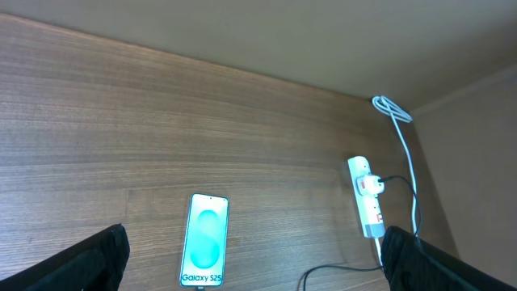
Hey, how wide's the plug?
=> Roughly 6.4 cm.
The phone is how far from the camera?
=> Looks like 41.6 cm.
